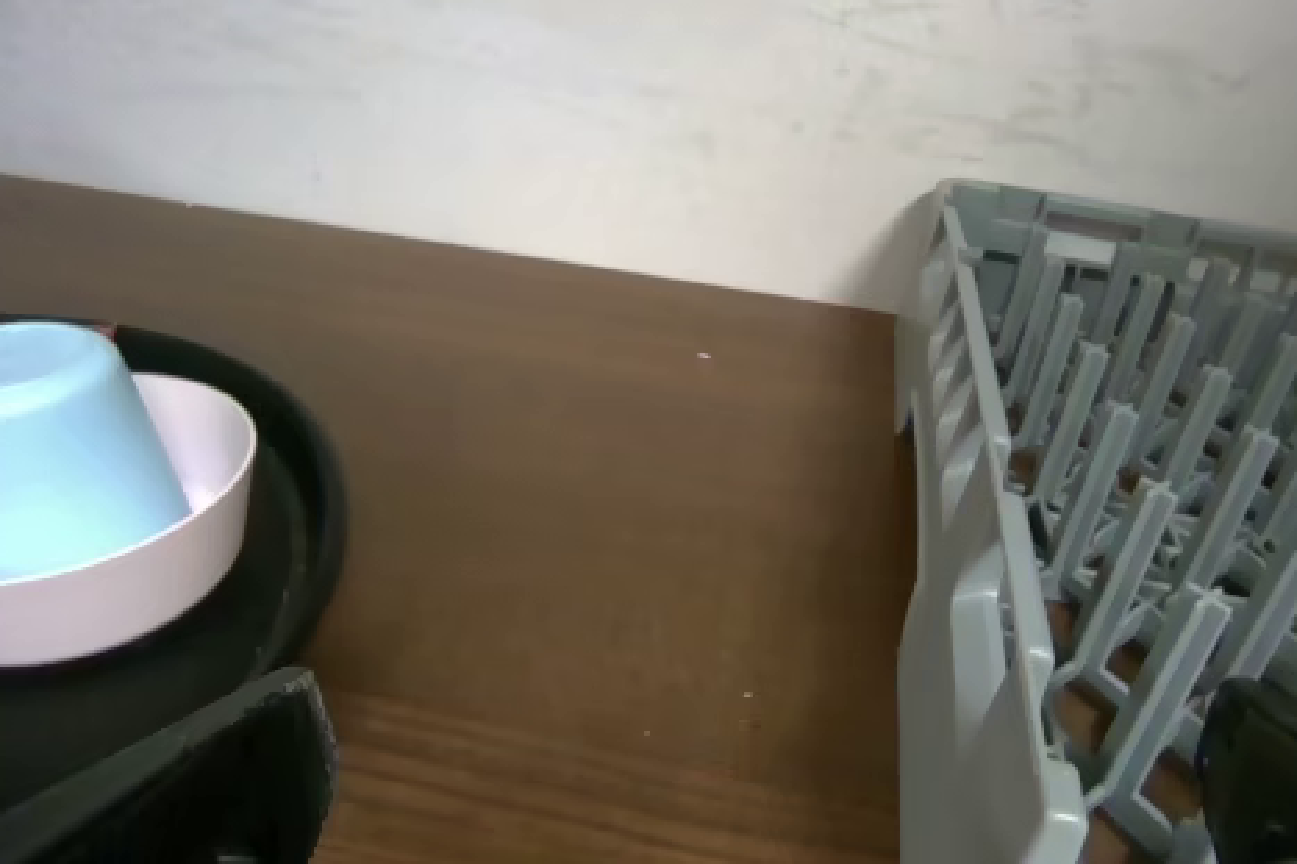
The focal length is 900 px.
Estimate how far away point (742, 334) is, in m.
0.565
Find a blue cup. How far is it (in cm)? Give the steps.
Location: (43, 484)
Edges: (4, 326), (65, 568)
Size in pixels = √((65 − 4)² + (568 − 326)²) = 250 px
Physical size ≈ 7.7 cm
Depth = focal length × physical size ÷ size in pixels = 900 × 7.7 ÷ 250 = 27.7 cm
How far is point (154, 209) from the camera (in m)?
0.611
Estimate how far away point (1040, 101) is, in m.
0.547
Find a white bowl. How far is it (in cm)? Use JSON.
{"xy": [43, 618], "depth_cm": 26.1}
